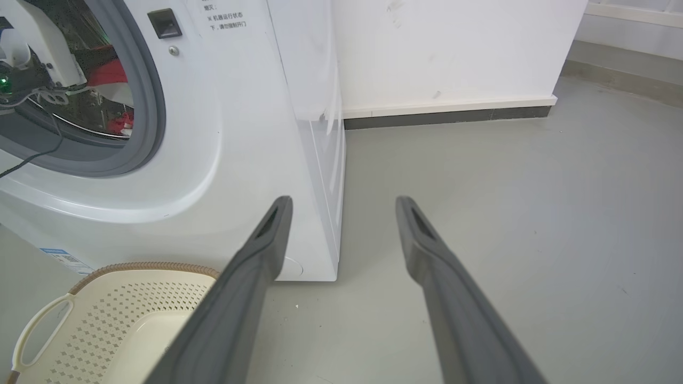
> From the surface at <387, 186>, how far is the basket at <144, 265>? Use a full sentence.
The vector from the surface at <387, 186> to the basket at <144, 265> has a length of 0.561 metres.
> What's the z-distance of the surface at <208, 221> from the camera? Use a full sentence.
The estimated depth of the surface at <208, 221> from the camera is 0.386 metres.
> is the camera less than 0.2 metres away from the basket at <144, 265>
nope
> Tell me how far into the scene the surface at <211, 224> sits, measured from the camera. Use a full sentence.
The surface at <211, 224> has a depth from the camera of 0.394 metres.
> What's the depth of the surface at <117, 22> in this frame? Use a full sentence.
Seen from the camera, the surface at <117, 22> lies at a depth of 0.220 metres.
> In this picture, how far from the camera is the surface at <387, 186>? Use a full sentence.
In camera coordinates, the surface at <387, 186> has a depth of 0.720 metres.
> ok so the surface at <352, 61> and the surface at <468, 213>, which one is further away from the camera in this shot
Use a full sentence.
Looking at the surface at <352, 61> and the surface at <468, 213>, the one further back is the surface at <352, 61>.
